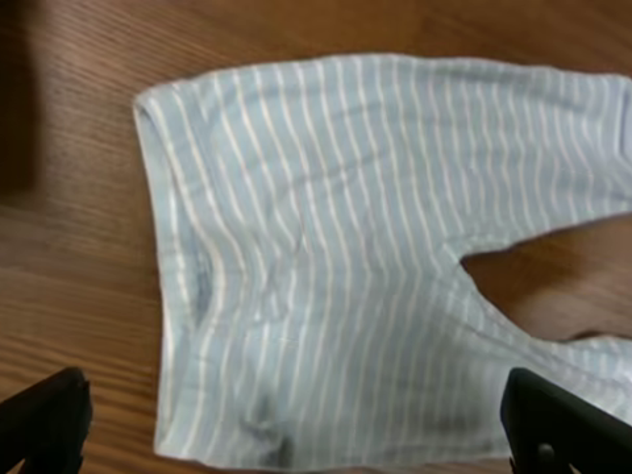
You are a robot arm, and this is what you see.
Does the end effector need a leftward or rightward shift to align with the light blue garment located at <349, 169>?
I'd say right.
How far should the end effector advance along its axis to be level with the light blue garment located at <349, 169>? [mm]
The light blue garment located at <349, 169> is 146 mm ahead.
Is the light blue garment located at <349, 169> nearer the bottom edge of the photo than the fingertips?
No.
